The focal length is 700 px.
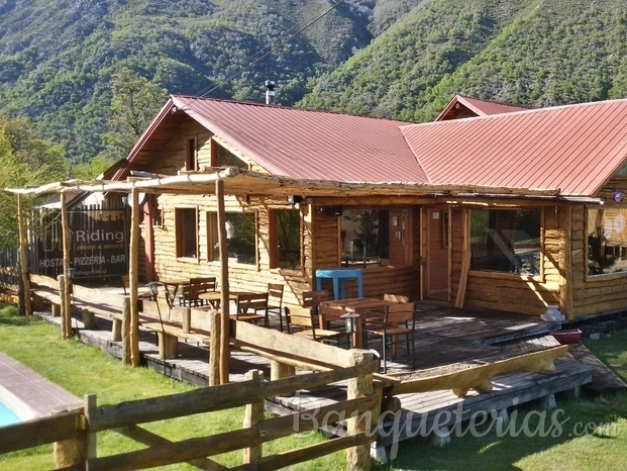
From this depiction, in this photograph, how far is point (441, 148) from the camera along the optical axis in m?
16.9

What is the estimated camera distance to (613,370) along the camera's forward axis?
10.1m

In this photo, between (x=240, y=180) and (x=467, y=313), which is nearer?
(x=240, y=180)

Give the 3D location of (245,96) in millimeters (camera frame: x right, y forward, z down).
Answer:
(-4579, 47156, -9397)

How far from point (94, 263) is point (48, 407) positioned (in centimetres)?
1246

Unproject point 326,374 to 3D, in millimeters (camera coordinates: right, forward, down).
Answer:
(115, 6090, 1214)

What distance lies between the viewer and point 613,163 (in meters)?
12.4

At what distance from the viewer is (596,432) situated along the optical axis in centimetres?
755

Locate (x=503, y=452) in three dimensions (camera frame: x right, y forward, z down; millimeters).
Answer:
(1904, 6988, 2172)

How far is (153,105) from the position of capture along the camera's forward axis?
142 ft

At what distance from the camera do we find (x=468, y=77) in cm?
4478

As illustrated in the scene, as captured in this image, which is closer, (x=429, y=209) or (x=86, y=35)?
(x=429, y=209)

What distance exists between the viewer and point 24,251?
14.2 m

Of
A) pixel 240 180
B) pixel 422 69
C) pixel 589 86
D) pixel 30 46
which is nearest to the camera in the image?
pixel 240 180

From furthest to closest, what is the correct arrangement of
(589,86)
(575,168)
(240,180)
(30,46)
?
(30,46) → (589,86) → (575,168) → (240,180)

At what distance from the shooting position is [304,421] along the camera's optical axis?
5891 millimetres

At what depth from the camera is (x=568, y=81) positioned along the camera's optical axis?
41.6 m

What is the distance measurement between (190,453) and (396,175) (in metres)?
10.6

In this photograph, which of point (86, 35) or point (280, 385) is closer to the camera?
point (280, 385)

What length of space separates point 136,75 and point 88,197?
2906 cm

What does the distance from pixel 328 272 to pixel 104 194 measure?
9842 mm

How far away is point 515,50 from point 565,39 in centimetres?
330

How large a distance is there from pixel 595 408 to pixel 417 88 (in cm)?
3927
